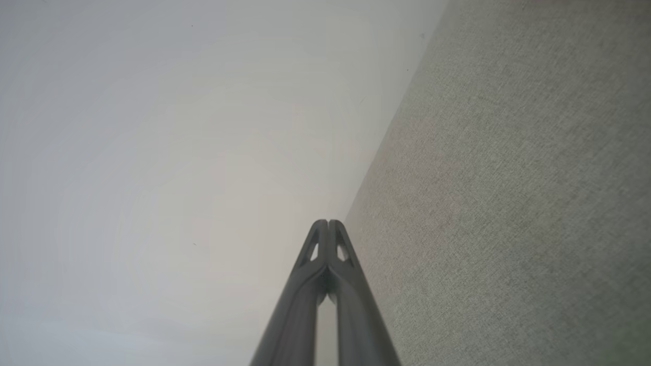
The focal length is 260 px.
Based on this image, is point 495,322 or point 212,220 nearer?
point 495,322

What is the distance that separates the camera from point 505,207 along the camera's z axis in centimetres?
16.4

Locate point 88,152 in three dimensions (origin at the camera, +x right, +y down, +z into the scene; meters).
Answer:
(-0.433, -0.056, 0.453)

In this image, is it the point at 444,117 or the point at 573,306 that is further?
the point at 444,117

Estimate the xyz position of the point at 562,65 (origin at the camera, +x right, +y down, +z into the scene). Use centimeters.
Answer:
(14.3, -7.1, 14.9)

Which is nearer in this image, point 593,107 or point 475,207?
point 593,107

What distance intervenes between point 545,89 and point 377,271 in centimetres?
23.1

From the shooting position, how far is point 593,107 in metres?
0.127

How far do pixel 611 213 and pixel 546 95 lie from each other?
8.0 centimetres

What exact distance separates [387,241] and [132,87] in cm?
46.7

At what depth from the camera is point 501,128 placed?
7.14 inches

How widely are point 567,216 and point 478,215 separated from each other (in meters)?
0.056

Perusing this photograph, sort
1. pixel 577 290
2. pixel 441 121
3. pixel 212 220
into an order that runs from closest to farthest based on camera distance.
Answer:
pixel 577 290
pixel 441 121
pixel 212 220

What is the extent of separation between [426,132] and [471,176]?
9.5 centimetres

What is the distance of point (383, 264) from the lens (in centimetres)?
29.2

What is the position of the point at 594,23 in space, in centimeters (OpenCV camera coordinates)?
(15.2, -9.0, 13.5)

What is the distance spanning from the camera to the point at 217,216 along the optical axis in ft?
1.770

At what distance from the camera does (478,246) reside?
0.177 metres

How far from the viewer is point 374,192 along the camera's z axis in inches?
14.82

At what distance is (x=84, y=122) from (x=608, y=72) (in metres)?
0.644

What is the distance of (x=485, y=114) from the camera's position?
20.0 centimetres

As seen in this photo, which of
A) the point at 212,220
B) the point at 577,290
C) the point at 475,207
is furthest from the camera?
the point at 212,220

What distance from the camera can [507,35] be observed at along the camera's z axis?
200mm
